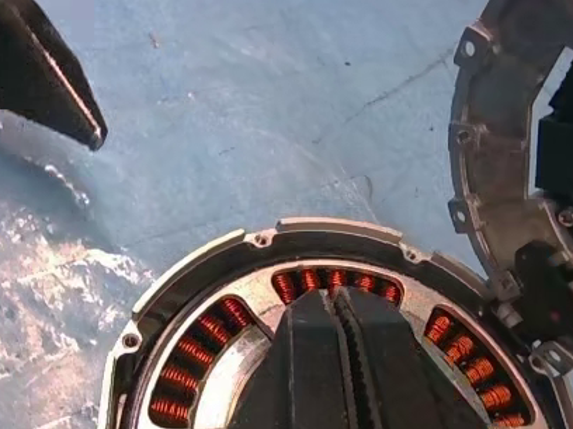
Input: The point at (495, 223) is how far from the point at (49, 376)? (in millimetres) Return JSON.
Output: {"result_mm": 104}
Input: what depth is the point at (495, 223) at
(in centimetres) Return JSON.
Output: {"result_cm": 11.7}
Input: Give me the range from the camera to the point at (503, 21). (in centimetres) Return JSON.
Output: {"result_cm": 10.2}
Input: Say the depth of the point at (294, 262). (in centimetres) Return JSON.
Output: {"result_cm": 11.5}
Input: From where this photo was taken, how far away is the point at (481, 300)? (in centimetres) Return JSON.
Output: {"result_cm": 11.8}
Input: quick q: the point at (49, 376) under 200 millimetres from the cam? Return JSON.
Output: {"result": true}
